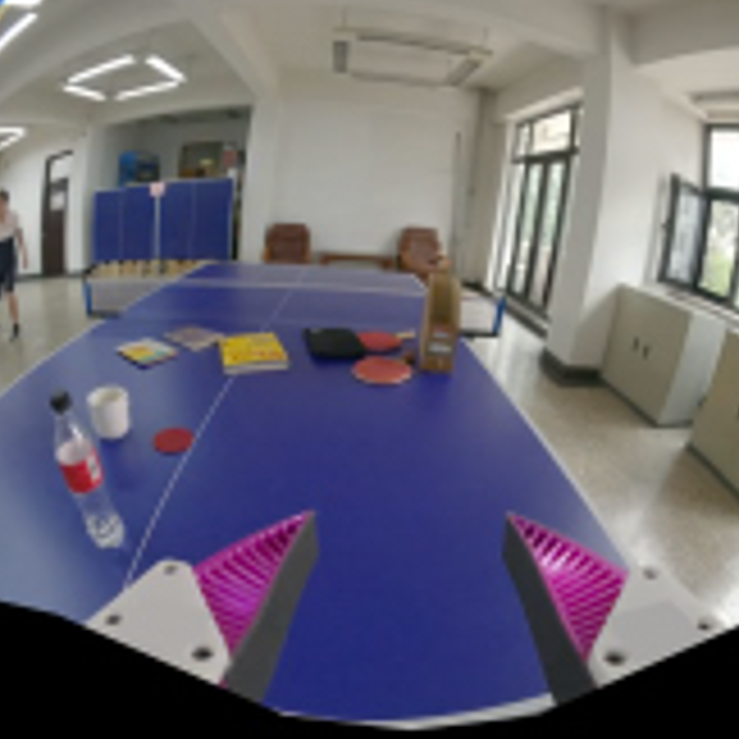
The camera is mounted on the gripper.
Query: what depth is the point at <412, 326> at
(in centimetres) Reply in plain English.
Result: From the viewpoint of this photo, the point at <412, 326> is 158.2 centimetres away.
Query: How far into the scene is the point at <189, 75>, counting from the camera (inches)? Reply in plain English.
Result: The distance from the camera to the point at <189, 75> is 190.6 inches.
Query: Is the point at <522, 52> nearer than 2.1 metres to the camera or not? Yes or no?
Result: No.
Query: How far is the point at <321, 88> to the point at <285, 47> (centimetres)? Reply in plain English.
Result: The real-world distance between the point at <321, 88> and the point at <285, 47> is approximately 134.5 centimetres.
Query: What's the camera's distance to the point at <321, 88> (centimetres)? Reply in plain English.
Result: The range from the camera to the point at <321, 88> is 543.0 centimetres.
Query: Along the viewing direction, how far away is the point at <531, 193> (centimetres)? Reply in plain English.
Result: The distance between the lens and the point at <531, 193> is 496.7 centimetres.
